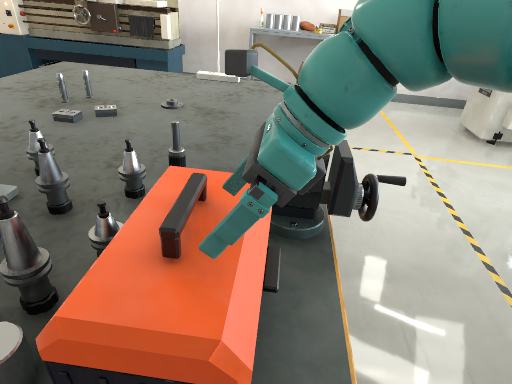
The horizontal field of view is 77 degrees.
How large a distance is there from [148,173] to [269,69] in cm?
436.2

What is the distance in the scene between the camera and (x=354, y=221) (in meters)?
2.122

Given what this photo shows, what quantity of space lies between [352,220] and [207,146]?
4.378ft

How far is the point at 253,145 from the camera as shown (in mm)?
329

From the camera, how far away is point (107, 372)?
314mm

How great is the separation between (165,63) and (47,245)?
11.650 feet

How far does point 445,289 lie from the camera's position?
1660 mm

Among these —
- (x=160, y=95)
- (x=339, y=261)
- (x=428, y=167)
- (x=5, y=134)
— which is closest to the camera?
(x=5, y=134)

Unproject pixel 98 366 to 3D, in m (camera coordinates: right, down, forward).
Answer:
(-0.146, 0.162, 0.301)

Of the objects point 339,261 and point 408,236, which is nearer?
point 339,261

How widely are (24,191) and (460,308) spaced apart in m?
1.824

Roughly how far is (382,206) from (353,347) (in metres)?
1.215

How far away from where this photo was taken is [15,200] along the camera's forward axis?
769 millimetres

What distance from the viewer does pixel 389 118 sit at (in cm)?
416.1

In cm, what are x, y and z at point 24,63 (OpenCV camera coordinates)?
(-279.3, -155.0, 390.3)

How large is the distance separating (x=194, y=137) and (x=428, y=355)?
4.230 ft

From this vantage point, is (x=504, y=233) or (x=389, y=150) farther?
(x=389, y=150)

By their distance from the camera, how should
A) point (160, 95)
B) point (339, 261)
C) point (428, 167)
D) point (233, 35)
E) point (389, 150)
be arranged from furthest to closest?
point (233, 35)
point (389, 150)
point (428, 167)
point (339, 261)
point (160, 95)

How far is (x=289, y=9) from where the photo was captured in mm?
4447

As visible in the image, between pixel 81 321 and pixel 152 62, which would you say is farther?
pixel 152 62

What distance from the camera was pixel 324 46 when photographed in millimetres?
257

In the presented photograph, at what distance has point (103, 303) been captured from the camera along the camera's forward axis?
11.93 inches

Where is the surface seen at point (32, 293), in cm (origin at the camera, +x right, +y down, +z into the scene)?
(-34.1, 15.5, 49.3)
